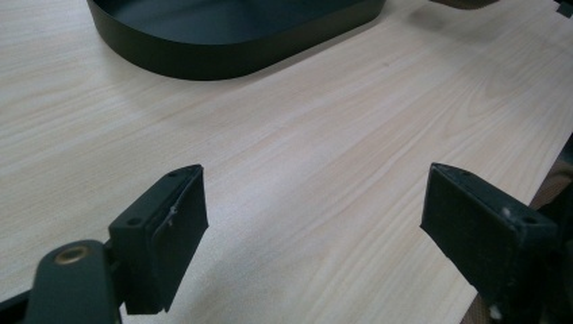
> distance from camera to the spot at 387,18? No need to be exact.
Estimated at 12 in.
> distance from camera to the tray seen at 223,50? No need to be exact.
Estimated at 7 in.
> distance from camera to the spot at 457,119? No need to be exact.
Estimated at 9 in.
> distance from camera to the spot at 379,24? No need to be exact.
Estimated at 12 in.
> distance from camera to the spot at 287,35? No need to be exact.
Estimated at 8 in.
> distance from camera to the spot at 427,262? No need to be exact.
Estimated at 6 in.
